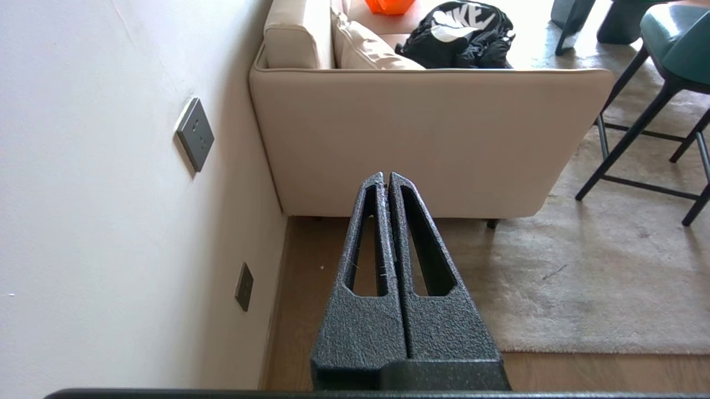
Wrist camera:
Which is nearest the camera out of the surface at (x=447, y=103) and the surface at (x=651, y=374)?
the surface at (x=447, y=103)
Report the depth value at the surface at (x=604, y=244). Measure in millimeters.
1290 mm
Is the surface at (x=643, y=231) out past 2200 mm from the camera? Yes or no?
no
